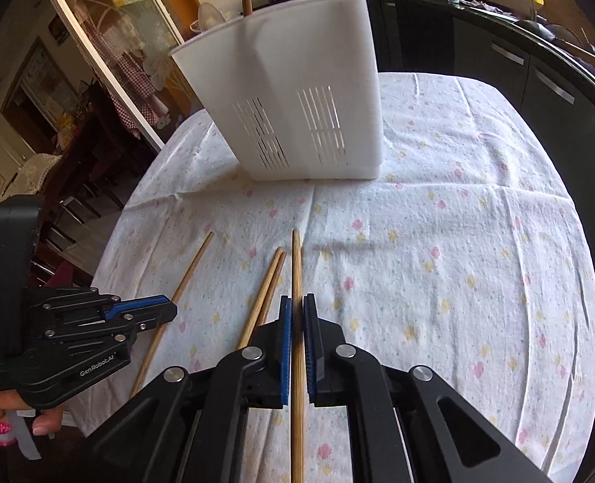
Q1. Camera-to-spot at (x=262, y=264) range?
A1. 19.7 centimetres

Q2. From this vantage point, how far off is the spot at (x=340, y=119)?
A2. 16.2 centimetres

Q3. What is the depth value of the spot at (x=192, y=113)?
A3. 127.9 centimetres

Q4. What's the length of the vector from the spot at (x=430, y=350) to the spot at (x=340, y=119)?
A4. 16.8 centimetres

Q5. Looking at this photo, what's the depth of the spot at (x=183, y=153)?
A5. 34.7 centimetres

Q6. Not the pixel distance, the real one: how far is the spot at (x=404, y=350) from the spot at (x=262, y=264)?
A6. 12.4 centimetres

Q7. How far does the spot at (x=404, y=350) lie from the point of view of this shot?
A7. 13.6 centimetres

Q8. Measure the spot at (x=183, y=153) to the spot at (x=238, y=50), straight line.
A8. 26.6 centimetres

